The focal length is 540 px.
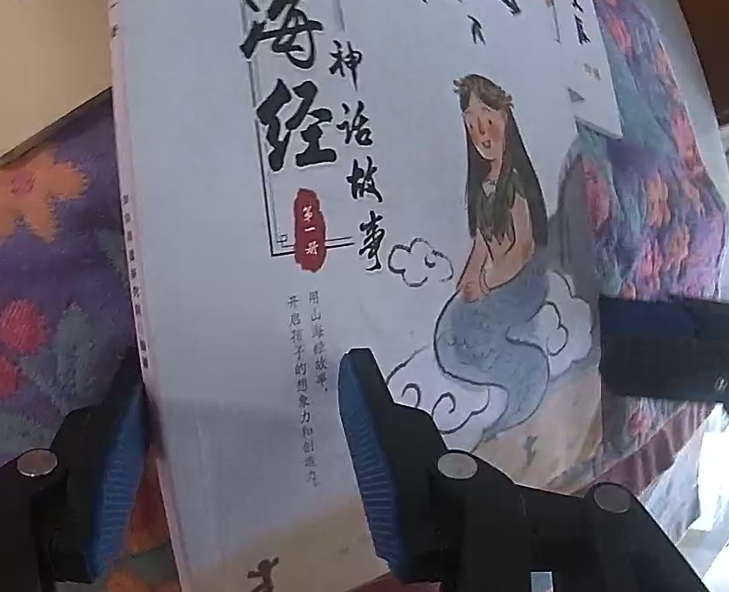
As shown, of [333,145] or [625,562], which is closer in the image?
[625,562]

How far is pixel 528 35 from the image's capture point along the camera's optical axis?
18.0 centimetres

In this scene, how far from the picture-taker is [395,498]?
0.08 metres

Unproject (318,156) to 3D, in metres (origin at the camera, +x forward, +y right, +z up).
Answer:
(0.125, -0.011, 0.033)

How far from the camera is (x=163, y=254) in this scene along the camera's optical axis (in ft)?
0.34

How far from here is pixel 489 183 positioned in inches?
6.41

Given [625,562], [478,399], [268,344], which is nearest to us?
[625,562]

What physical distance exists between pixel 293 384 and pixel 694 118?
0.41 meters

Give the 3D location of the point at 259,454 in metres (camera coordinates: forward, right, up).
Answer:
(0.120, -0.023, -0.037)

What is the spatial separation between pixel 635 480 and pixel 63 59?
28.8 cm

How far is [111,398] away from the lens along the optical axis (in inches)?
3.65

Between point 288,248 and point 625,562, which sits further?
point 288,248

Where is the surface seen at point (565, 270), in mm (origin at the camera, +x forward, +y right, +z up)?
(188, 75, 7)

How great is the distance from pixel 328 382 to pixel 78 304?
0.06 meters

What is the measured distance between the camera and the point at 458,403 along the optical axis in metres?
0.16

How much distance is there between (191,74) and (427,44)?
0.08 m

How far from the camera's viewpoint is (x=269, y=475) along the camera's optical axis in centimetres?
12.2

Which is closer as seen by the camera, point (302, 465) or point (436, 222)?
point (302, 465)

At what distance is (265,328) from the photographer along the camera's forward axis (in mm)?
119

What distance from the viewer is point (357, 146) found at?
0.13 metres

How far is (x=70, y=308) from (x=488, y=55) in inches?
5.86

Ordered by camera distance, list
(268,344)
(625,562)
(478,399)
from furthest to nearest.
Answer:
(478,399), (268,344), (625,562)

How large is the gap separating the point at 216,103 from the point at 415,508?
90mm
